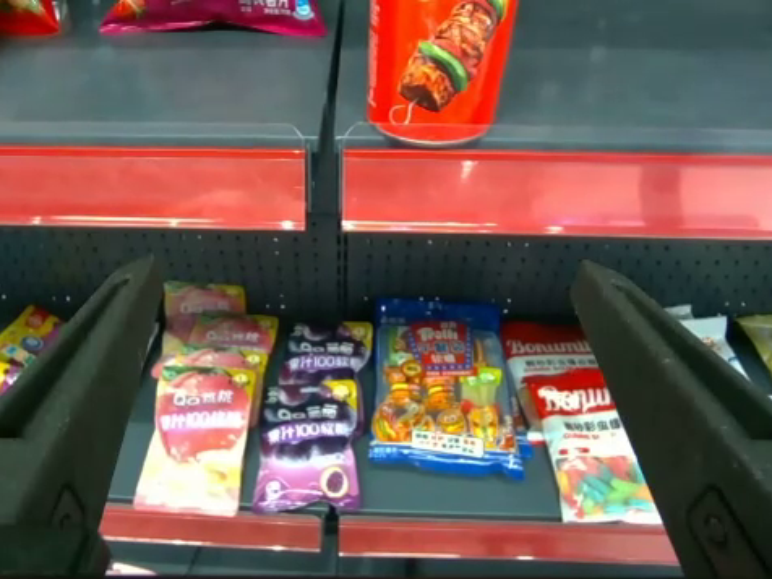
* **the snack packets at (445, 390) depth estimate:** 23.9 inches
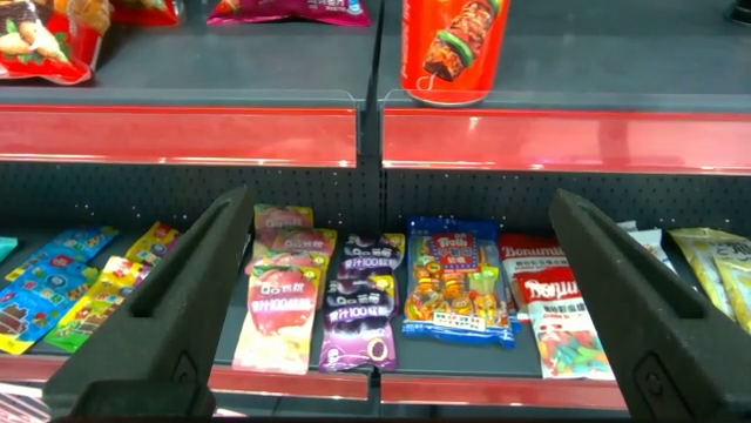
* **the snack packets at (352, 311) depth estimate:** 23.2 inches
